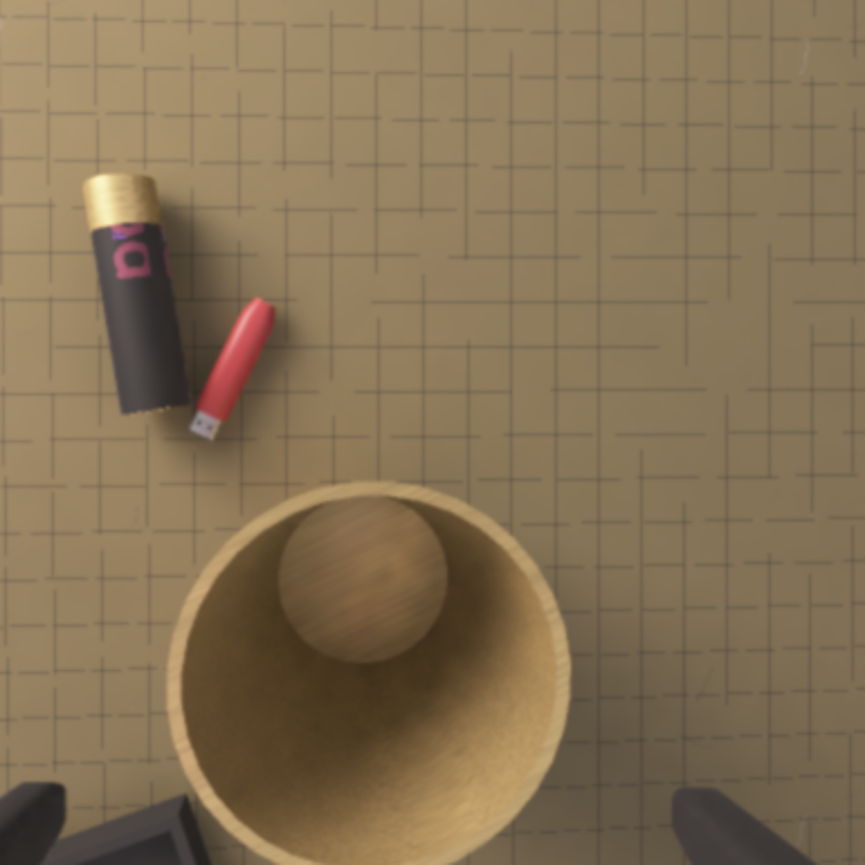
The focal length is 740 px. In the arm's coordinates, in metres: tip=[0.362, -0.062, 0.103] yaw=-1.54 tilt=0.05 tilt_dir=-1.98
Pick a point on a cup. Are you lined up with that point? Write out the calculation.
Cup: pixel (367, 681)
Going straight down, the gripper lands at: (358, 572)
Offset right in the image ≈ 0.003 m
Offset up in the image ≈ -0.031 m
Image right, in the arm's axes = (cos(yaw), sin(yaw)) = (cos(-1.54), sin(-1.54)) = (0.031, -1.000)
Image up, in the arm's axes = (-sin(yaw), cos(yaw)) = (1.000, 0.031)
Move = offset right · image right + offset up · image up = 0.003 · (0.031, -1.000) + (-0.031) · (1.000, 0.031) = (-0.031, -0.004) m
Goal = tip + move = (0.362, -0.062) + (-0.031, -0.004) = (0.331, -0.066) m
Length of the move = √((-0.031)² + (-0.004)²) = 0.031 m
Lined up (within 0.02 m)? 0.031 ≥ 0.02, so no
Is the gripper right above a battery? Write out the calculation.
Battery: pixel (138, 293)
Going straight down, the gripper lands at: (358, 572)
Offset right in the image ≈ -0.065 m
Offset up in the image ≈ 0.086 m
Image right, in the arm's axes = (cos(yaw), sin(yaw)) = (cos(-1.54), sin(-1.54)) = (0.031, -1.000)
Image up, in the arm's axes = (-sin(yaw), cos(yaw)) = (1.000, 0.031)
Move = offset right · image right + offset up · image up = -0.065 · (0.031, -1.000) + 0.086 · (1.000, 0.031) = (0.084, 0.068) m
Goal = tip + move = (0.362, -0.062) + (0.084, 0.068) = (0.446, 0.006) m
Length of the move = √(0.084² + 0.068²) = 0.108 m
Lined up (within 0.02 m)? 0.108 ≥ 0.02, so no
